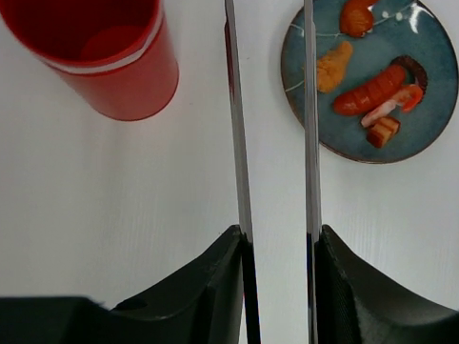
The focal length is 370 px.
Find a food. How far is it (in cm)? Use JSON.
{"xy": [333, 62], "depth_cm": 39.2}
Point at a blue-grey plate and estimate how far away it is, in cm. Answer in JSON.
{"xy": [416, 35], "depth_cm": 44.0}
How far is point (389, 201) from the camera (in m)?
0.435
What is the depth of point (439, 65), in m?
0.438
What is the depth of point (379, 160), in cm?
41.1
